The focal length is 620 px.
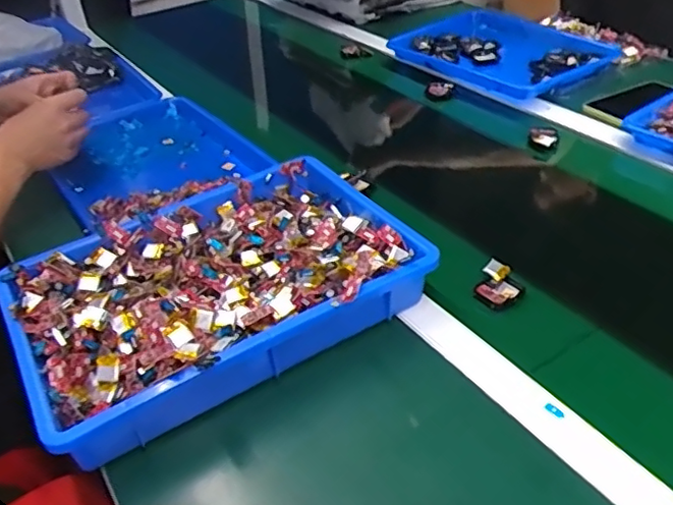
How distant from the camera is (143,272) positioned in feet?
2.082

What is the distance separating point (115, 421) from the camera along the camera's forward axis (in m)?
0.458

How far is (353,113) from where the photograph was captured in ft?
4.927

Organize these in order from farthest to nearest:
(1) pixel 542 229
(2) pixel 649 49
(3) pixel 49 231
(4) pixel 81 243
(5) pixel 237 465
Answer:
(1) pixel 542 229 > (2) pixel 649 49 > (3) pixel 49 231 > (4) pixel 81 243 > (5) pixel 237 465

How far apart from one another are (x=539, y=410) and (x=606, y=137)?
0.490 metres

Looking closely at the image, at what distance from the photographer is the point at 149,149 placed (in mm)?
888

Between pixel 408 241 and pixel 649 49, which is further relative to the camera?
pixel 649 49

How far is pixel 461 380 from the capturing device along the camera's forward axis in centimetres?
54.4

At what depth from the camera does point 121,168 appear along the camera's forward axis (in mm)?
856

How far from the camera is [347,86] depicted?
1436 millimetres

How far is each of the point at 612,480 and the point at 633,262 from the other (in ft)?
3.239

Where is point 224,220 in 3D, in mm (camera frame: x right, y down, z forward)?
(-125, -36, 685)

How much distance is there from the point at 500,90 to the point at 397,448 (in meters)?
0.623

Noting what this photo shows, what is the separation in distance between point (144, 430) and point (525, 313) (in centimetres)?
36.2

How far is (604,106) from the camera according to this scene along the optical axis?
957 millimetres

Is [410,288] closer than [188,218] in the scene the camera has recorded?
Yes

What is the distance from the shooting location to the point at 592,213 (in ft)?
4.844

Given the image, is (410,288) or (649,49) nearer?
(410,288)

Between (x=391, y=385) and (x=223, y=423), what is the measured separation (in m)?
0.148

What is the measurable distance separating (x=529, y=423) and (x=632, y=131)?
0.506 metres

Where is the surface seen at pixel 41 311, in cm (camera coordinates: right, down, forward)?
(-26.2, 5.2, 53.8)

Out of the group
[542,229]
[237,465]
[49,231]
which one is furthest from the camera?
[542,229]

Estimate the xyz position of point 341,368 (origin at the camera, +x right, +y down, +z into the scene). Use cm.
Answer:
(0.4, 10.3, 55.3)
